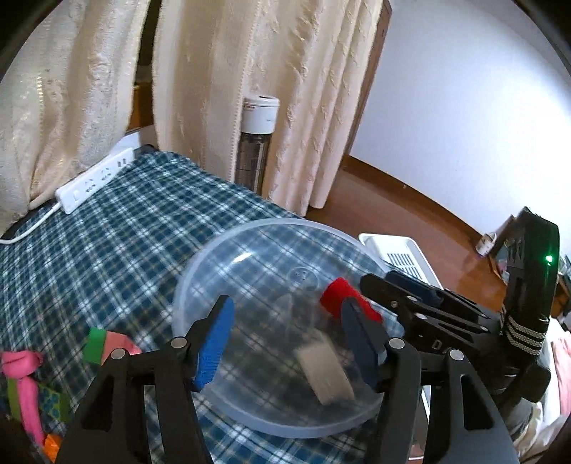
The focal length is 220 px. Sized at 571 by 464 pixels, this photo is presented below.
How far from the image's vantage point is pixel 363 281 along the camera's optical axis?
17.3 centimetres

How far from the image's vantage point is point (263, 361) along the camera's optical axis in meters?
0.172

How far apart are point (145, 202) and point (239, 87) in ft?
1.019

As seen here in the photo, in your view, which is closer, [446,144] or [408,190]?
[446,144]

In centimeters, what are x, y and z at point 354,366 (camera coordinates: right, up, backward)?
(6.5, -11.9, -18.0)

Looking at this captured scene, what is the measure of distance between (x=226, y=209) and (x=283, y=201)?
980 millimetres

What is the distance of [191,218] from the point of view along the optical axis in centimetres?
27.7

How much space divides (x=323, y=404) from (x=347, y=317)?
108 millimetres

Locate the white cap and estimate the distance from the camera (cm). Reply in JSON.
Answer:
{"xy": [325, 375], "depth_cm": 15.2}

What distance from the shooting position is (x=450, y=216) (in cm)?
212.3

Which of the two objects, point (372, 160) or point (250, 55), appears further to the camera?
point (372, 160)

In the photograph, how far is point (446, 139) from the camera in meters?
1.714

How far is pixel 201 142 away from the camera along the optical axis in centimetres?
47.1

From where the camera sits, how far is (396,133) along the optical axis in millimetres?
1962

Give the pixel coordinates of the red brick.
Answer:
(339,298)

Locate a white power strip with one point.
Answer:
[95, 180]

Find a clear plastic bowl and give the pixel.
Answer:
(250,250)

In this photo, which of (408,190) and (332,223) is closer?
(332,223)

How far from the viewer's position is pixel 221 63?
33.3 cm

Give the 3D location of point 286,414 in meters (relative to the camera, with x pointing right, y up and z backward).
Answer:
(0.000, -0.140, -0.139)

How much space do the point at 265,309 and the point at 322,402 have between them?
10.5cm
